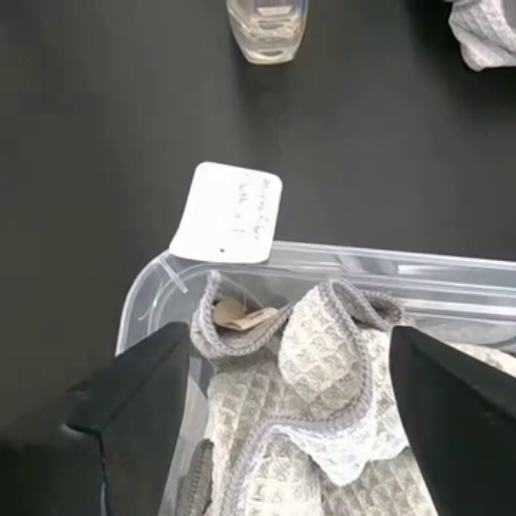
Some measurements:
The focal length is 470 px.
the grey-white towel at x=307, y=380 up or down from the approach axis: down
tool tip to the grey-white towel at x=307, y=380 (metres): 0.044
